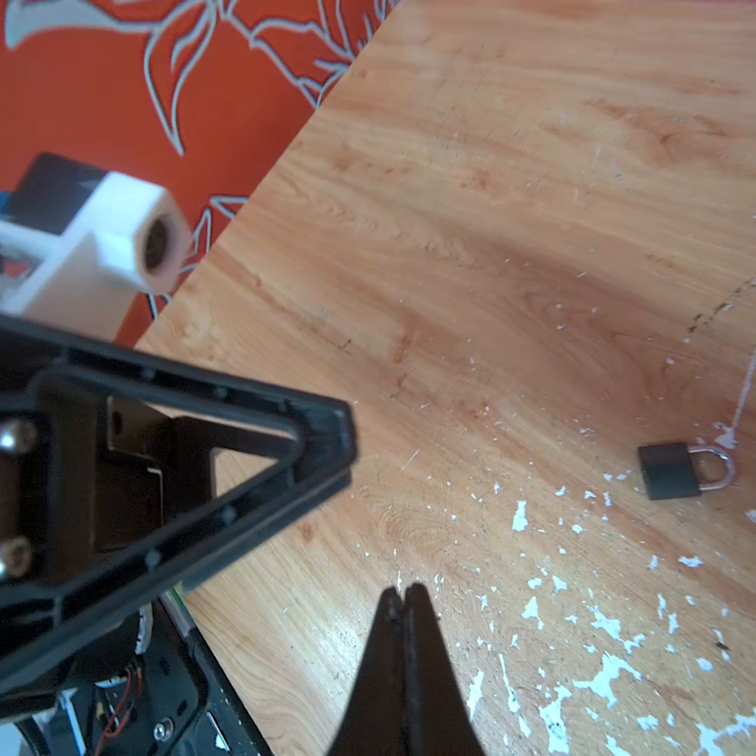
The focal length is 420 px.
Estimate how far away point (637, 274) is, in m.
0.334
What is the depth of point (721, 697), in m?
0.231
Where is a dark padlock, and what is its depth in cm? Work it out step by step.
Pixel: (668, 470)
Edges: (642, 473), (734, 465)
Span in the image = sqrt((734 - 642)^2 + (473 - 465)^2) = 92 px
Physical span ≈ 5.6 cm
Depth = focal length * physical span / span in the image = 420 * 5.6 / 92 = 25.6 cm
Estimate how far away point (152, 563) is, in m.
0.085
